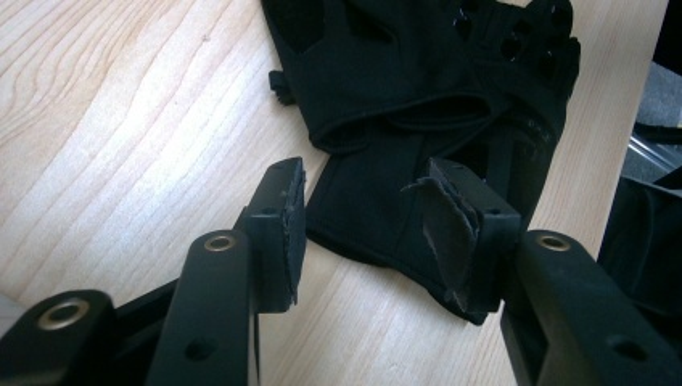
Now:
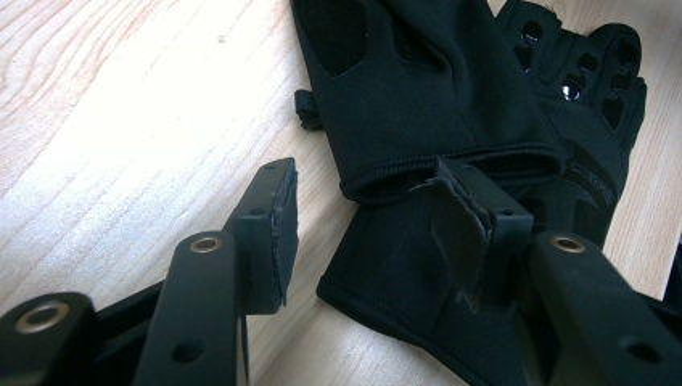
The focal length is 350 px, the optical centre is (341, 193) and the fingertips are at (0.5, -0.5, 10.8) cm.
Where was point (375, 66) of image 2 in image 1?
[332, 43]
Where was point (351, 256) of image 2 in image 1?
[322, 197]
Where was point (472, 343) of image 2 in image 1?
[428, 257]
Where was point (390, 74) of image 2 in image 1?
[344, 48]
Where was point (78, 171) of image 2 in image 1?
[98, 150]
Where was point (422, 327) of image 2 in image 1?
[386, 248]
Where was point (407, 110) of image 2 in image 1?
[360, 76]
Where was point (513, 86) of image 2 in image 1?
[449, 48]
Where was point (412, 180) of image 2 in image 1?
[369, 132]
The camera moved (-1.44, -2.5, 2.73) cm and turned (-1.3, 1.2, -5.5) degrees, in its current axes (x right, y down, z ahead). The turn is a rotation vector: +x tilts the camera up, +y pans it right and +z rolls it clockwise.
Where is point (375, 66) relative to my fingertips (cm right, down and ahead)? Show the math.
In image 1: (332, 43)
Lens distortion: small
With the camera's turn undone = (332, 43) rotated by (1.3, -1.2, 5.5) degrees = (340, 33)
Disparity in x = 340 − 375 = -35 px
Pixels from centre = 340 − 341 = -1 px
Depth = (focal length × move right − pixels from centre × move ahead) ÷ disparity = (350 × (-1.44) − (-1) × 2.73) ÷ (-35) = (-504 − (-2.73)) ÷ (-35) = -501.27 ÷ (-35) = 14.3 cm
Right of the camera = (x − centre x) × depth ÷ focal length = (375 − 341) × 14.3 ÷ 350 = 1.4 cm
Down from the camera = (y − centre y) × depth ÷ focal length = (66 − 193) × 14.3 ÷ 350 = -5.2 cm
From the fingertips = (right, down, depth) − fingertips = (1.4, -5.2, 14.3) − (0.5, -0.5, 10.8) = (0.9, -4.7, 3.5) cm
Would the fingertips close on that exact spot? no
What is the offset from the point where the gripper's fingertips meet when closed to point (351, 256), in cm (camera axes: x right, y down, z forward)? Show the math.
In image 1: (322, 197)
Lens distortion: small
With the camera's turn undone = (322, 197) rotated by (1.3, -1.2, 5.5) degrees = (315, 187)
Disparity in y = 187 − 256 = -69 px
Pixels from centre = 187 − 193 = -6 px
Depth = (focal length × move down − pixels from centre × move ahead) ÷ disparity = (350 × (-2.5) − (-6) × 2.73) ÷ (-69) = (-875 − (-16.38)) ÷ (-69) = -858.62 ÷ (-69) = 12.4 cm
Right of the camera = (x − centre x) × depth ÷ focal length = (351 − 341) × 12.4 ÷ 350 = 0.4 cm
Down from the camera = (y − centre y) × depth ÷ focal length = (256 − 193) × 12.4 ÷ 350 = 2.2 cm
From the fingertips = (right, down, depth) − fingertips = (0.4, 2.2, 12.4) − (0.5, -0.5, 10.8) = (-0.1, 2.7, 1.6) cm
Would the fingertips close on that exact spot? no
